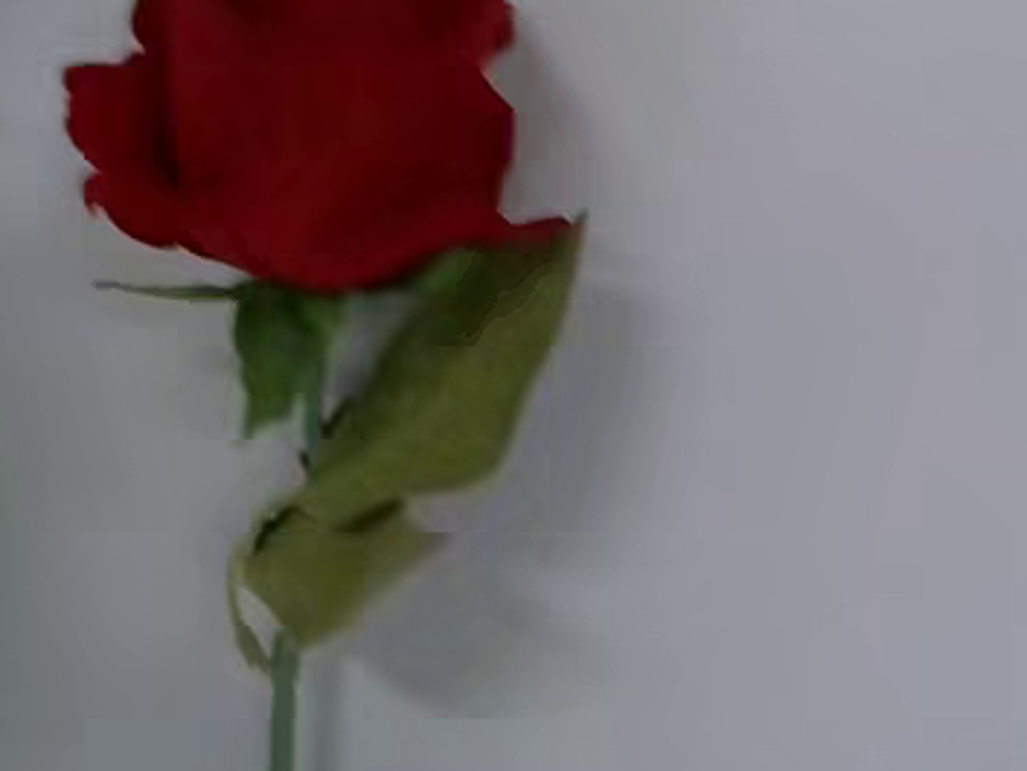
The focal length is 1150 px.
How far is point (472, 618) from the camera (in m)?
0.246
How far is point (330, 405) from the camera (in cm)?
24.6
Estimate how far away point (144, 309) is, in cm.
26.4
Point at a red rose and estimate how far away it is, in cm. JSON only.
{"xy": [359, 109], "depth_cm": 18.8}
